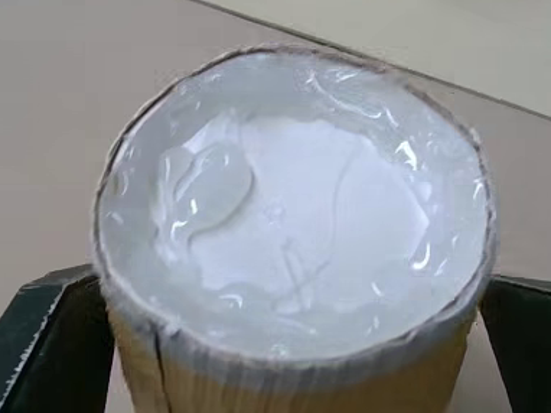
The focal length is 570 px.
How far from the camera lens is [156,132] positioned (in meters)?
0.085

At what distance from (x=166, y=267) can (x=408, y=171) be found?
37mm

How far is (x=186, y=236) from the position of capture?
0.076 m

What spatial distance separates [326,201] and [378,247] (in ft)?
0.033

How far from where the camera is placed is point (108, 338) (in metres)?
0.088

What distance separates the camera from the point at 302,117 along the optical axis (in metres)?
0.088

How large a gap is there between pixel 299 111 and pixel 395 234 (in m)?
0.025

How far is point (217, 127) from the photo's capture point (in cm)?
8.7

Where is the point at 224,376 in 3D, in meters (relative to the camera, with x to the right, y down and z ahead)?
(-0.006, 0.020, 0.065)

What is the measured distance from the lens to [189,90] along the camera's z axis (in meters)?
0.090

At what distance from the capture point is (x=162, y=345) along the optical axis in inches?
2.65

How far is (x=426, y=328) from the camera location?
6.8 centimetres

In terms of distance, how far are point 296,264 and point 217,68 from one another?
0.123ft

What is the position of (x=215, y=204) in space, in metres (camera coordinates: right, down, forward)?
(-0.008, 0.000, 0.079)

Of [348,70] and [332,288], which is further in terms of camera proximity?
[348,70]

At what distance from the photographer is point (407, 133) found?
0.283 ft

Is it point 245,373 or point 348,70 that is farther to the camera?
point 348,70

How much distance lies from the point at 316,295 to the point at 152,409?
29 millimetres

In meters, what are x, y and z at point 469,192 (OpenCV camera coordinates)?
(0.027, -0.002, 0.080)

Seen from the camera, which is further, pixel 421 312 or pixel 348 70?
pixel 348 70
